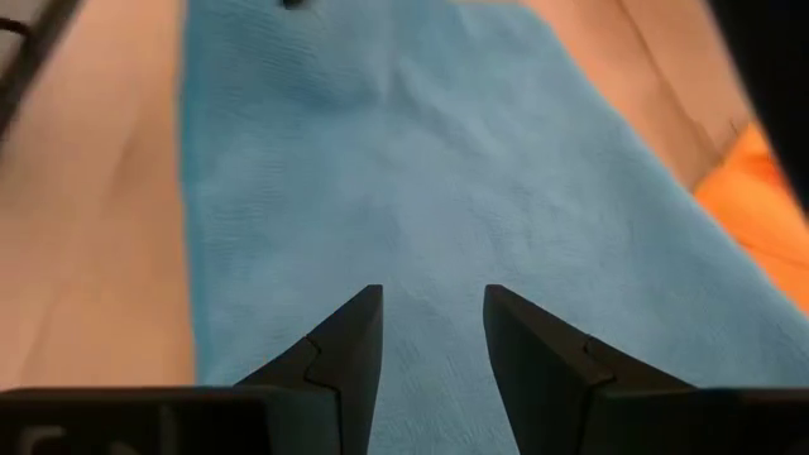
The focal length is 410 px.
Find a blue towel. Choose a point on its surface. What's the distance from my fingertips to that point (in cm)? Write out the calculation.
Where the fingertips would meet: pixel (443, 300), depth ≈ 10.9 cm
Blue towel: pixel (413, 159), depth ≈ 17.9 cm
Ahead = object depth - fingertip depth = 17.9 - 10.9 = 7.0 cm
Right of the fingertips ≈ -0.6 cm
Down from the fingertips ≈ -4.9 cm
Distance = sqrt(ahead^2 + right^2 + down^2) = sqrt(7.0^2 + (-0.6)^2 + (-4.9)^2) = 8.6 cm
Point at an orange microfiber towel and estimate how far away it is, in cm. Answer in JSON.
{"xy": [742, 194], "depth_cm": 17.2}
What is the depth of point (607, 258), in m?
0.16
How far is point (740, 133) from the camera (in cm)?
20.7
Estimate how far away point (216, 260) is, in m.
0.16
